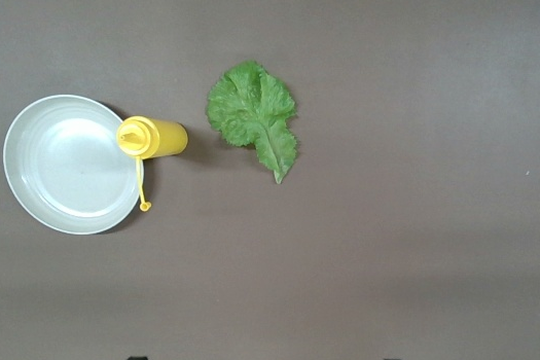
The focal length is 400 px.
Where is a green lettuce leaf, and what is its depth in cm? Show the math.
Position in the image: (250, 106)
Edges: (218, 82), (296, 145)
Span in the image = sqrt((296 - 218)^2 + (145 - 82)^2) = 100 px
Actual span ≈ 14.3 cm
Depth = focal length * actual span / span in the image = 400 * 14.3 / 100 = 57.2 cm
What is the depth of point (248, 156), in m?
0.594
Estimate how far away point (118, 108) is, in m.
0.579
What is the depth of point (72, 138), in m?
0.584
